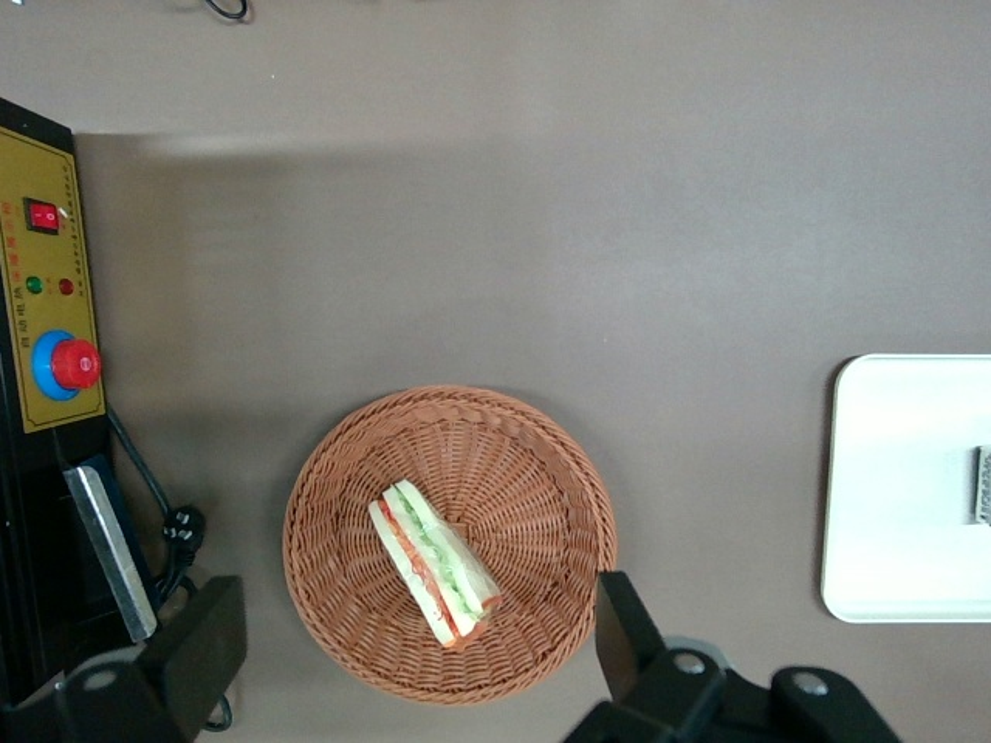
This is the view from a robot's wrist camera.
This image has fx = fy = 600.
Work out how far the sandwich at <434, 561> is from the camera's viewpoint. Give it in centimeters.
49.8 cm.
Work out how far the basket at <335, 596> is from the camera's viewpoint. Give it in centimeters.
55.6 cm.
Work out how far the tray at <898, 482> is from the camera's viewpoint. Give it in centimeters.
58.3 cm.
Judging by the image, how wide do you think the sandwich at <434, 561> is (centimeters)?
5.8 cm.
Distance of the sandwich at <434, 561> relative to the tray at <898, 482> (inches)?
17.9 in.
